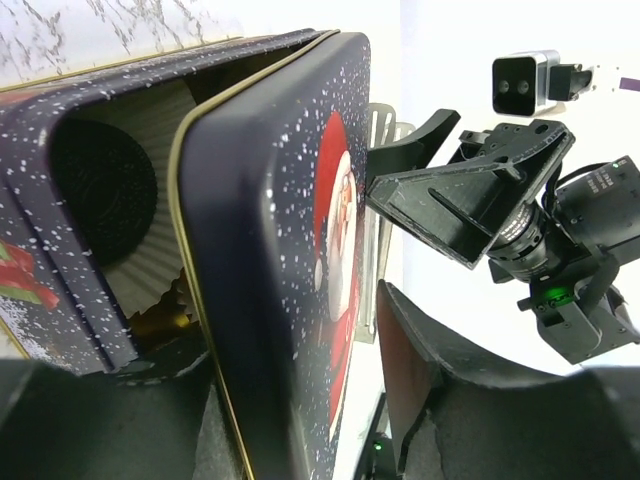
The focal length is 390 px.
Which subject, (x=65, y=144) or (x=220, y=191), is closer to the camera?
(x=220, y=191)

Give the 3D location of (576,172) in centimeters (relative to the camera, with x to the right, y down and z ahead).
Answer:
(19.6, -5.4, 30.3)

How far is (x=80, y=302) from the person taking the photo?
84 mm

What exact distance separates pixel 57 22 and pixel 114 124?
1.34 inches

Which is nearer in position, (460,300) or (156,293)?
(156,293)

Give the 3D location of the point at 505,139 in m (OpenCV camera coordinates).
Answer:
(0.123, -0.070, 0.267)

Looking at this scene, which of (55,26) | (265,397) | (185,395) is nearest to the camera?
(185,395)

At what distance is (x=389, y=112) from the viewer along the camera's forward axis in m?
0.371

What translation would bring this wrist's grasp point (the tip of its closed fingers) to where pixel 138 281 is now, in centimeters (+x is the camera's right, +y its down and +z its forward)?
(-7.1, -0.3, 0.3)

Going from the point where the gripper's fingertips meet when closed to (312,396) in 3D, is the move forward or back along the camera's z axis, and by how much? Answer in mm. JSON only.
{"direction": "back", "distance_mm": 42}

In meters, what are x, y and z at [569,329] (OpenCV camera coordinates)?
(0.196, 0.070, 0.312)

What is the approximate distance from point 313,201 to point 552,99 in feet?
0.834

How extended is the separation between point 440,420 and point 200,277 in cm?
4.9

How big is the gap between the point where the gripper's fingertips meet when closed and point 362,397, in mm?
444

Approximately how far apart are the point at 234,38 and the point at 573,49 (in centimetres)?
50.7

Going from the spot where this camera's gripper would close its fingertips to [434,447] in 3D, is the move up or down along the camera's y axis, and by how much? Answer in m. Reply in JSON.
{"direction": "down", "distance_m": 0.018}

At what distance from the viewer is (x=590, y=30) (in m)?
0.495

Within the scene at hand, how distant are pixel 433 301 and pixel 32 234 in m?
0.781

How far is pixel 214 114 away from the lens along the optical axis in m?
0.070

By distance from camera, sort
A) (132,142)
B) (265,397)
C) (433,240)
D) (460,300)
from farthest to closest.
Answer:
(460,300)
(433,240)
(132,142)
(265,397)

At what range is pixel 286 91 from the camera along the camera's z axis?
0.086 m

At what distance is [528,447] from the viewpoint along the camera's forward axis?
44 mm

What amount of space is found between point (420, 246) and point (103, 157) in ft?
2.132

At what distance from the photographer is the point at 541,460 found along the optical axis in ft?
0.137

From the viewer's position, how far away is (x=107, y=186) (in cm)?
14.5

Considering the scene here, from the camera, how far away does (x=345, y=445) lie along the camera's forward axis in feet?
1.598

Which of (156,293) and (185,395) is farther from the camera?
(156,293)
